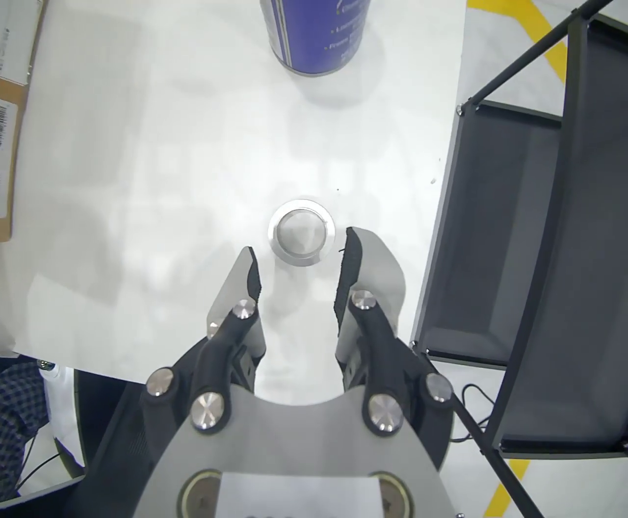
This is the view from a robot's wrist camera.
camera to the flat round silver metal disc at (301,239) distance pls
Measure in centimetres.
I'd estimate 18.0 centimetres.
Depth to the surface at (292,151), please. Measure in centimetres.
Close to 16.9 centimetres.
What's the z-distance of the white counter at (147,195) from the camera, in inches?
Its depth is about 7.2 inches.
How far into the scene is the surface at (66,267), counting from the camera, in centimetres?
Maybe 19.8 centimetres.
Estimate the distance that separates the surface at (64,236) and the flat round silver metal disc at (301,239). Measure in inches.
Approximately 8.3 inches.
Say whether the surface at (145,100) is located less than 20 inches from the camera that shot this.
Yes.
